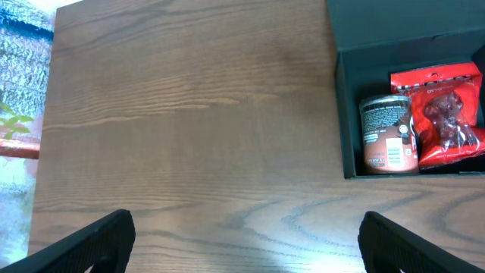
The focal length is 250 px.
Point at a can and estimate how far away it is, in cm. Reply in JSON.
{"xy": [388, 130], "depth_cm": 31.9}
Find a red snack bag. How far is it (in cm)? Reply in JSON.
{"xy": [442, 87], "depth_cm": 33.6}
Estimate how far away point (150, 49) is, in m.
0.550
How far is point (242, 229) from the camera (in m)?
0.421
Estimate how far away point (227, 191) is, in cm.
44.0
